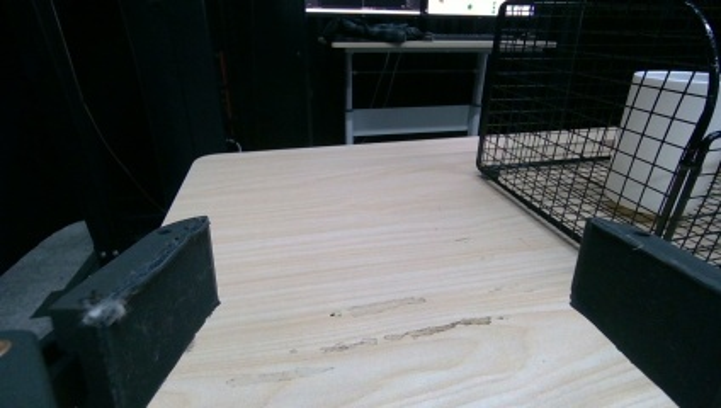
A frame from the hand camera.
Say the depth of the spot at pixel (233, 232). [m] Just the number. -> 0.297
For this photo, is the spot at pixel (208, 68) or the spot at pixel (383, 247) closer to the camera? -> spot at pixel (383, 247)
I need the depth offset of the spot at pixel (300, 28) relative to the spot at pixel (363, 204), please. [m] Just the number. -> 1.400
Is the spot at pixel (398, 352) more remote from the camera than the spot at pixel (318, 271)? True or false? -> false
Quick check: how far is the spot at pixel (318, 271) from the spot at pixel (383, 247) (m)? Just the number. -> 0.054
